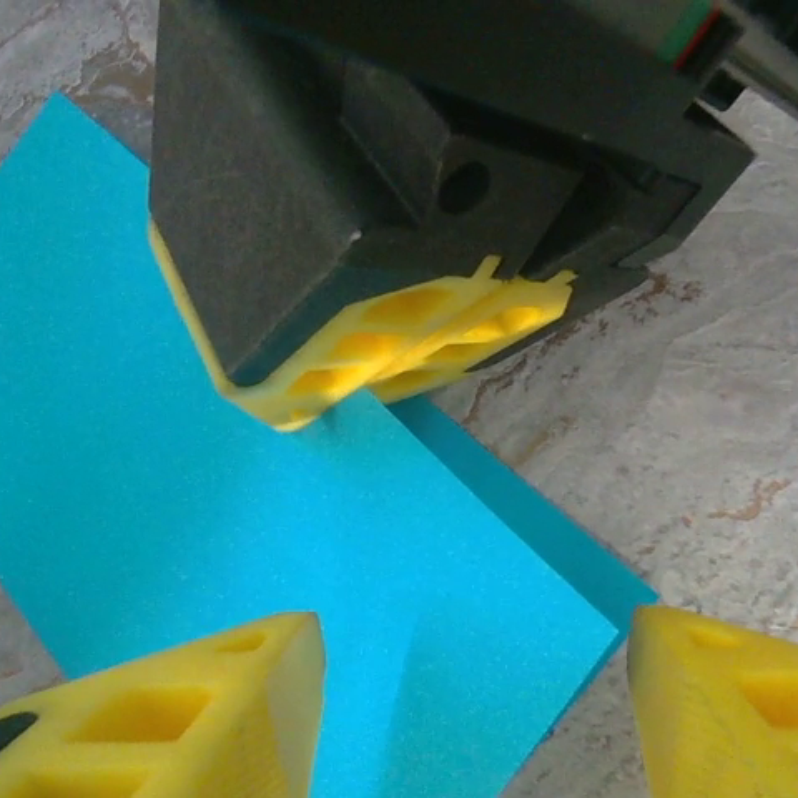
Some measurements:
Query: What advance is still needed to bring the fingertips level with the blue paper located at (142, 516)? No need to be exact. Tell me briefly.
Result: Still 5 cm.
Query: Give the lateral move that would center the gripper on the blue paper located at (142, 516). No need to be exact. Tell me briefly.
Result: Roughly 7 cm left.
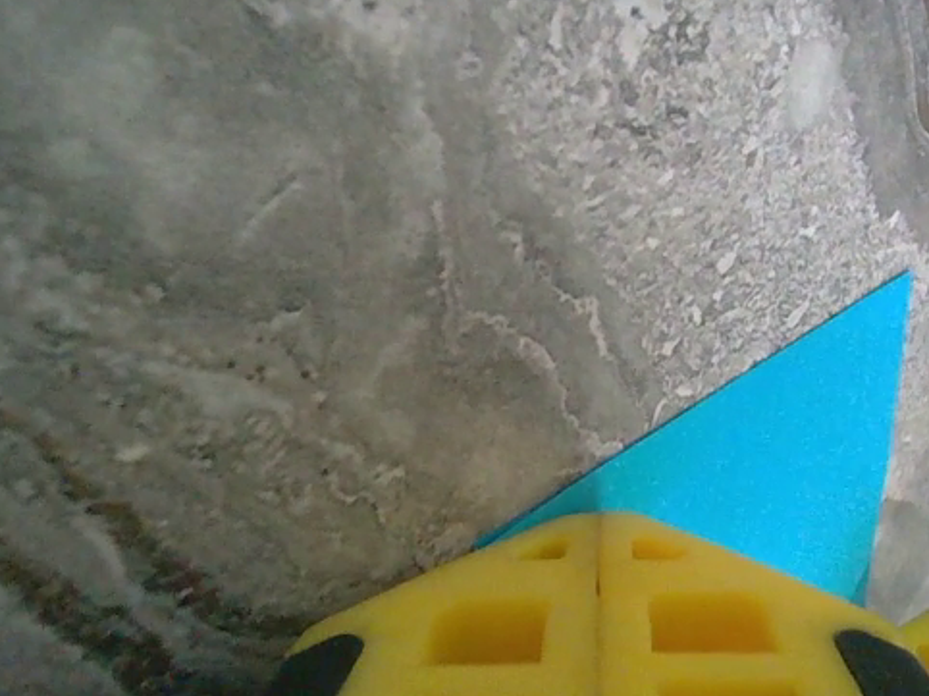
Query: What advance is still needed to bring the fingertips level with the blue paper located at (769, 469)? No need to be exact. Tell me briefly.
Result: Still 3 cm.
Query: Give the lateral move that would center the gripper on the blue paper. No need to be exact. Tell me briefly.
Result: Roughly 3 cm right.
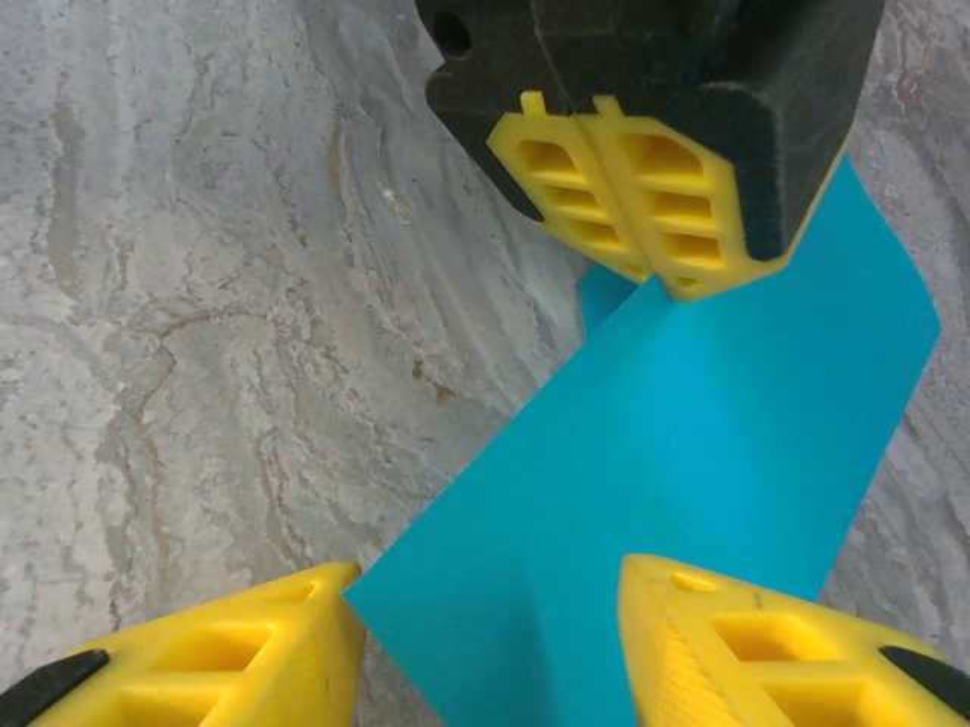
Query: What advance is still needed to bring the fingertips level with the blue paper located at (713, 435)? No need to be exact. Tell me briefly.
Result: Still 4 cm.
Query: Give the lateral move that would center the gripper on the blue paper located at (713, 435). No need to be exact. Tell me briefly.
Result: Roughly 5 cm right.
